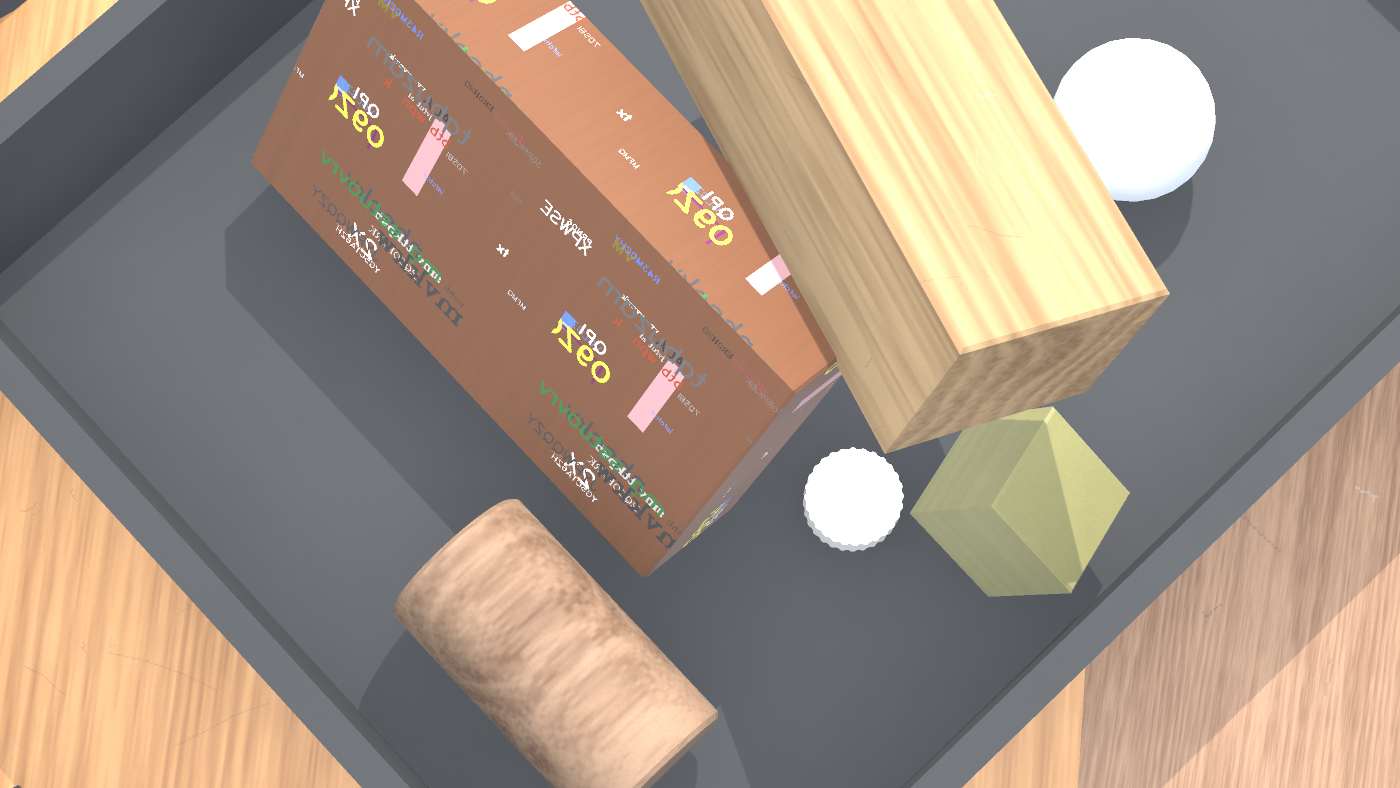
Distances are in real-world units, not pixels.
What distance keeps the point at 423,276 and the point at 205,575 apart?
0.10m

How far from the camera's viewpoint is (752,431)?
2.123ft

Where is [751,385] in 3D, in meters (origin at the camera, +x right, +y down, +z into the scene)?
(0.013, -0.002, 0.640)

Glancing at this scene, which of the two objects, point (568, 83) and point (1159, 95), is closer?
point (568, 83)

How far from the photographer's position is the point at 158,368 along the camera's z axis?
735mm

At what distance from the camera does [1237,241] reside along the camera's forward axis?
74.2cm

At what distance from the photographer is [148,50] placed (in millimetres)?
697

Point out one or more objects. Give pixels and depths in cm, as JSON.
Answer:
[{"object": "cylinder", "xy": [551, 656], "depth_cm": 67.3}, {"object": "box", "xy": [555, 250], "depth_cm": 66.1}]

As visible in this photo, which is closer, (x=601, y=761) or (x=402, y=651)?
(x=601, y=761)

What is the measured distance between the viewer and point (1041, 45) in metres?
0.75

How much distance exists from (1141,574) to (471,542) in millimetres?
174

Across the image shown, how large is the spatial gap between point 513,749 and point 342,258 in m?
0.14

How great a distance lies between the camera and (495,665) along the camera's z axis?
0.68m

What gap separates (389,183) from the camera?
690 millimetres

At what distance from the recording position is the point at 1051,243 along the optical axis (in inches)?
24.46

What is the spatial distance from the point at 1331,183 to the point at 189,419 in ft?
1.10

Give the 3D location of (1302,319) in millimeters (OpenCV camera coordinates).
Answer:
(173, -21, 738)

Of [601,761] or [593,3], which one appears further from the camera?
[593,3]
